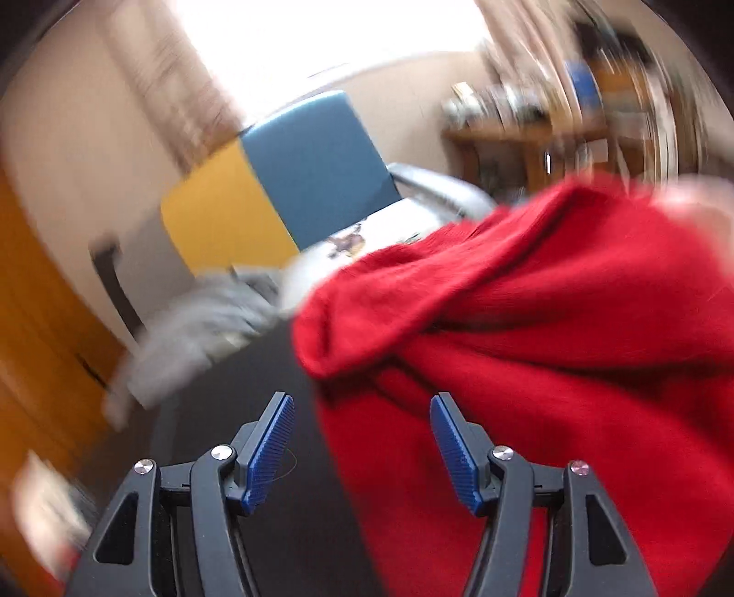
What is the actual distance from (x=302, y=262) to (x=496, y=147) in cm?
107.3

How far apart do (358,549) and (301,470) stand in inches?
3.82

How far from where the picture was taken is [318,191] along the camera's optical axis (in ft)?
2.681

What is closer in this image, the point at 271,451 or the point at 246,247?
the point at 271,451

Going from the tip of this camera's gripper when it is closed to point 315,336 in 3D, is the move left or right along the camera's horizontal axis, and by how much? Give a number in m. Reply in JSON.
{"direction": "left", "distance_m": 0.040}

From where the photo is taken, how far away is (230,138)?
765 mm

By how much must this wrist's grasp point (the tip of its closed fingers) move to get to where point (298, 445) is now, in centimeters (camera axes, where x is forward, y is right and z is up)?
(12.7, -6.4, -8.9)

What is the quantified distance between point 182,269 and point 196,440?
75.9 centimetres

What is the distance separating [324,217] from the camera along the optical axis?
855mm

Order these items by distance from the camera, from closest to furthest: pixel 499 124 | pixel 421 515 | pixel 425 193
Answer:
pixel 421 515 → pixel 425 193 → pixel 499 124

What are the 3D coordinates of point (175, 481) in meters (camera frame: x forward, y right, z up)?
(0.060, -0.056, -0.048)

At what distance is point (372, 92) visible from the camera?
34.57 inches

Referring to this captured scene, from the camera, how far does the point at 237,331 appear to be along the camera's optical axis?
2.409ft

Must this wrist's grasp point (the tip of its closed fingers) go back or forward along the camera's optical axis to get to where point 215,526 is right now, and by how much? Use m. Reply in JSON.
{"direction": "back", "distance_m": 0.085}

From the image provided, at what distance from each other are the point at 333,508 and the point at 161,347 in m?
0.827

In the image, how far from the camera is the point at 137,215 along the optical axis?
900mm

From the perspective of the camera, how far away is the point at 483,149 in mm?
1048

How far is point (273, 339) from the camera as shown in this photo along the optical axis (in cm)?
41.2

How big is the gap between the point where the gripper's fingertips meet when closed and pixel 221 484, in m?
0.080

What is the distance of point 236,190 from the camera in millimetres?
777

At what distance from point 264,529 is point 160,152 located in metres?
1.308

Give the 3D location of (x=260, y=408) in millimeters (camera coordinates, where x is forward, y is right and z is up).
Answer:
(316, -123, -109)

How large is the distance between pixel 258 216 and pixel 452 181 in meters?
0.595

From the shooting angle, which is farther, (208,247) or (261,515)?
(208,247)

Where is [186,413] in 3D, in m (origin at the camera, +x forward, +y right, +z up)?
(0.379, -0.289, -0.155)

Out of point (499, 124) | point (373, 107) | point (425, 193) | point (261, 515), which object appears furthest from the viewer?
point (373, 107)

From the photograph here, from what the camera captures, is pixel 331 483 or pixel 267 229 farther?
pixel 267 229
